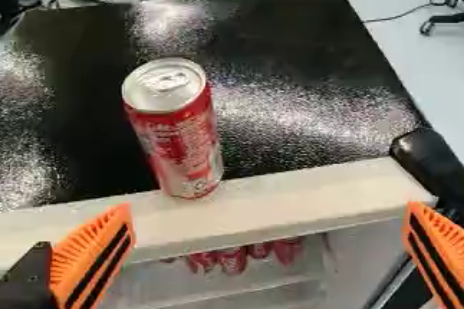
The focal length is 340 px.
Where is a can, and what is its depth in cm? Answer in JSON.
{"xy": [171, 130], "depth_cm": 22.5}
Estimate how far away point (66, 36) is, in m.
0.448
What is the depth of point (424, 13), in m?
2.019
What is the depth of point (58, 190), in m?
0.295
